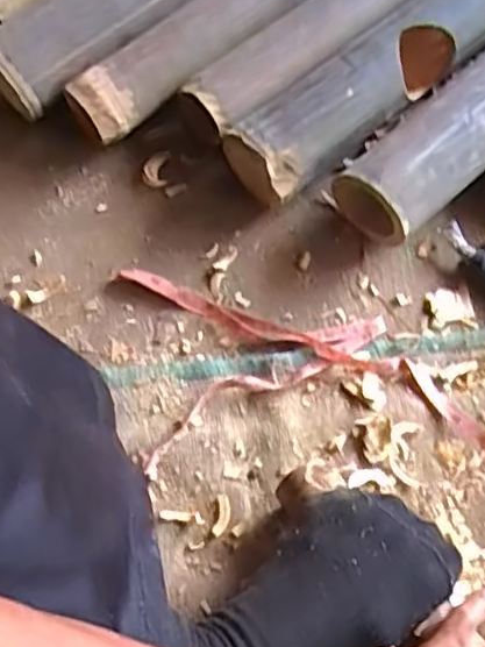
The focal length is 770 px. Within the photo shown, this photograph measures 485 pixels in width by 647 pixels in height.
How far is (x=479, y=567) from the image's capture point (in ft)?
1.806

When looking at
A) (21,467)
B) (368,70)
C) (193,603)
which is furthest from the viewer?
(368,70)

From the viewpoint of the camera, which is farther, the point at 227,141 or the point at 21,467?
the point at 227,141

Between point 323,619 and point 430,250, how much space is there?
318mm

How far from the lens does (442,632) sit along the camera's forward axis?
44.9 centimetres

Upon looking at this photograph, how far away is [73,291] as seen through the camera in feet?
2.098

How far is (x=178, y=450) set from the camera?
58.4 cm

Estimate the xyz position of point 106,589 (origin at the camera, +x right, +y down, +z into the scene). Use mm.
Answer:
(-67, 132, 379)

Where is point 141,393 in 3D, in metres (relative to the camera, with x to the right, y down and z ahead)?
(-0.078, 0.056, 0.604)

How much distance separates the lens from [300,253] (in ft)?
2.104

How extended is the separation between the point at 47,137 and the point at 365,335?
321 mm

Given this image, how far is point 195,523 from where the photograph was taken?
57.0 centimetres

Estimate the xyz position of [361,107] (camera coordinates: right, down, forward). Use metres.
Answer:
(0.095, -0.170, 0.605)

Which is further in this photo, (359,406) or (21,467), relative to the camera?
(359,406)

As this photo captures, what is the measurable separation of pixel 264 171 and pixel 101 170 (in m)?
0.157

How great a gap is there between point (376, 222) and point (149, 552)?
1.044 ft

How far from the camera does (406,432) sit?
57.8 centimetres

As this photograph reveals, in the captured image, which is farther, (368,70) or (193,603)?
(368,70)

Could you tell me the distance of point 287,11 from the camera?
0.644 m

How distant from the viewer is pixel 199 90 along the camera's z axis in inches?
24.31

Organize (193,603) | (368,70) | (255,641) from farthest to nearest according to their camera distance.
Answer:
(368,70), (193,603), (255,641)

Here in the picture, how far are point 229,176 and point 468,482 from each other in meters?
0.316

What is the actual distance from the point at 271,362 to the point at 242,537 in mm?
135
